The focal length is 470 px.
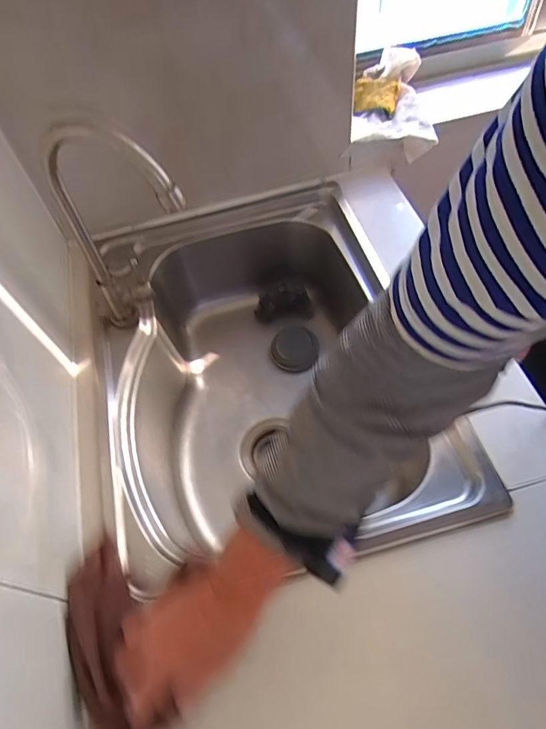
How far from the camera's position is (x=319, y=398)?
346 millimetres

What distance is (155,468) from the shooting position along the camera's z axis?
28.86 inches

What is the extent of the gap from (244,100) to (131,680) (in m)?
0.82

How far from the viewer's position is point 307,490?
1.159ft

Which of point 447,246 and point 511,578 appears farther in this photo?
point 511,578

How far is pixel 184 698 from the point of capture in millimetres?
393

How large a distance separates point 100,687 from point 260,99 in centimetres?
84.3

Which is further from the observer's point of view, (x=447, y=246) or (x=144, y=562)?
(x=144, y=562)

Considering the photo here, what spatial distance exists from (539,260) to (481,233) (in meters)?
0.03

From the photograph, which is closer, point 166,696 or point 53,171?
point 166,696

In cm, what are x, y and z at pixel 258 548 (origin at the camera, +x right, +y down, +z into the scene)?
(-1.2, 14.8, 38.1)

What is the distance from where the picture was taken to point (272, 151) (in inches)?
36.10

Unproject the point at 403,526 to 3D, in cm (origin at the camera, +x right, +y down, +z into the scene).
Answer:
(13.5, 16.8, 49.2)

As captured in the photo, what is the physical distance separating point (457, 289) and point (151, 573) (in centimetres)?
41.1

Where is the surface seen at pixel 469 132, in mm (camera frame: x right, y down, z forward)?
(326, -386, 788)

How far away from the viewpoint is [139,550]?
1.657 feet

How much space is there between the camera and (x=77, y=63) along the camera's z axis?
0.78m

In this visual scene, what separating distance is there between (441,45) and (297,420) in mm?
794

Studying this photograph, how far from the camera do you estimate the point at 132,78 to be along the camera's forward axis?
33.18 inches

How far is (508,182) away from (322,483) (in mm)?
229

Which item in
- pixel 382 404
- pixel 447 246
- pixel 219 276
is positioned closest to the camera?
pixel 447 246

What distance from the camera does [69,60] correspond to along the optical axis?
2.505 feet

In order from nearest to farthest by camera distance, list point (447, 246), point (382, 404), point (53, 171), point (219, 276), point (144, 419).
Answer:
point (447, 246), point (382, 404), point (53, 171), point (144, 419), point (219, 276)
